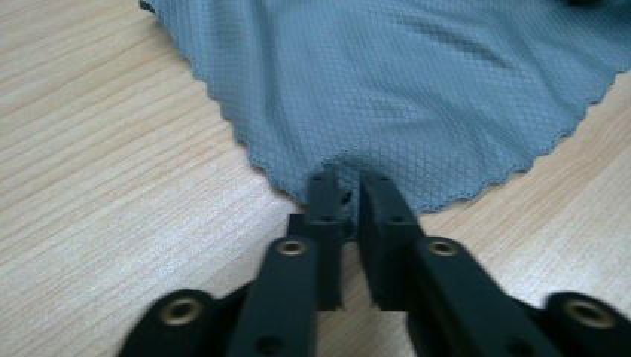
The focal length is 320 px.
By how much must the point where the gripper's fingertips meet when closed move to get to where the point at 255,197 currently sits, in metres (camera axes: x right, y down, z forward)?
(-0.032, 0.000, 0.004)

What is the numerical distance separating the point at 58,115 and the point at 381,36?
0.146m

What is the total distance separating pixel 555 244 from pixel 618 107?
7.6cm

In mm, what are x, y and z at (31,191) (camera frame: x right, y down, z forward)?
(-104, 5, 118)

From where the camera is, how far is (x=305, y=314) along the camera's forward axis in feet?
0.170

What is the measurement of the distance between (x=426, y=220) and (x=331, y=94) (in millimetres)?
59

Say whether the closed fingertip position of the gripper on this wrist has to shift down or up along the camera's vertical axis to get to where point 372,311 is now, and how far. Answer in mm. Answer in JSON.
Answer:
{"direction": "down", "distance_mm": 35}

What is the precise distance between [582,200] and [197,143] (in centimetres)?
14.7

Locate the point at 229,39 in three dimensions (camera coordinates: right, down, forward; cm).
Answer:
(-3.7, -6.2, 14.2)

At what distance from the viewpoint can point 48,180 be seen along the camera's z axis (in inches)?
4.71

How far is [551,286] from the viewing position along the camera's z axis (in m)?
0.103

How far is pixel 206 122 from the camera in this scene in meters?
0.132

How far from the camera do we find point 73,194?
0.117 m

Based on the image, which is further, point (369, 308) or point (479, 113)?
point (479, 113)

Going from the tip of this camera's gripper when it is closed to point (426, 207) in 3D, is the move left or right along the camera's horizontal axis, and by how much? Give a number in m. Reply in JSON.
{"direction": "right", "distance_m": 0.024}

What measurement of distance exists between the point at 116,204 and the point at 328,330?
0.282 feet

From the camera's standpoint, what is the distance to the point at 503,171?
111 millimetres

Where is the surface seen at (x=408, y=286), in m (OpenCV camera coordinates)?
(0.021, 0.025, 0.073)

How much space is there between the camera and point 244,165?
122 millimetres

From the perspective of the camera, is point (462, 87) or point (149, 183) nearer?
point (149, 183)

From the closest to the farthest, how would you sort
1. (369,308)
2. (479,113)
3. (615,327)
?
(615,327), (369,308), (479,113)

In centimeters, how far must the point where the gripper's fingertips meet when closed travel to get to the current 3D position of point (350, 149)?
1.7

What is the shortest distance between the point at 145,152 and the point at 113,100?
33mm

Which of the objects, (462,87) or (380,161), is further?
(462,87)

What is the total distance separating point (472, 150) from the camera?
10.7cm

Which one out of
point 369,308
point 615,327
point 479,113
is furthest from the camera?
point 479,113

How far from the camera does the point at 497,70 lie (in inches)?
5.66
